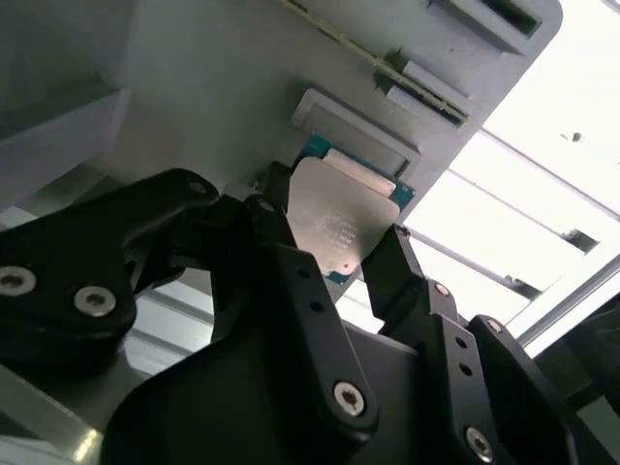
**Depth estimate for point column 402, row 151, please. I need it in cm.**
About 16.5 cm from the camera.

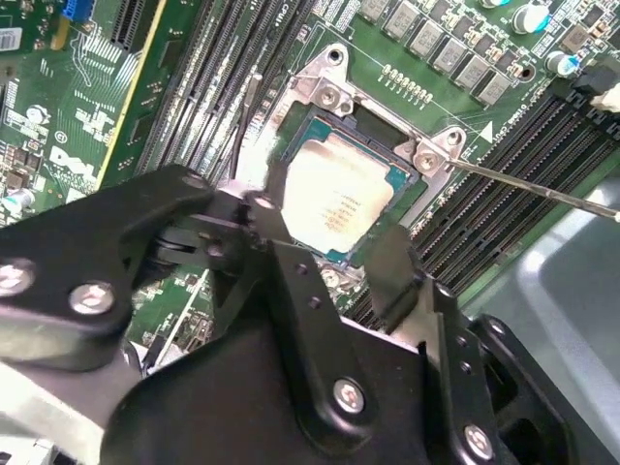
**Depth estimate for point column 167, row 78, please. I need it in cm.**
About 14.1 cm from the camera.

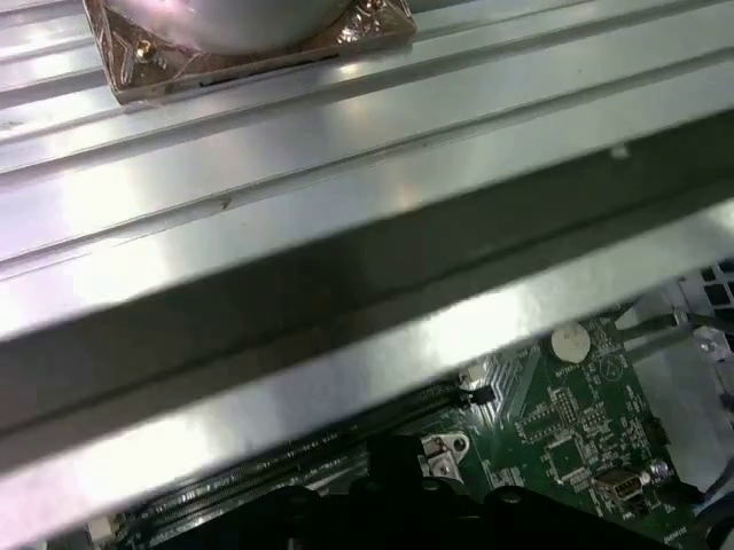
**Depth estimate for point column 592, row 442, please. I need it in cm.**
About 21.1 cm from the camera.

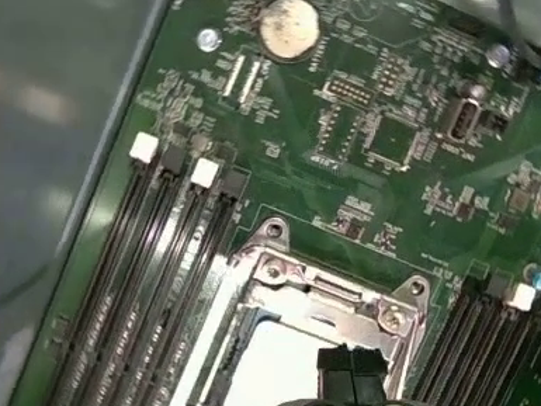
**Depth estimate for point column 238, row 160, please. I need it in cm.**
About 19.8 cm from the camera.

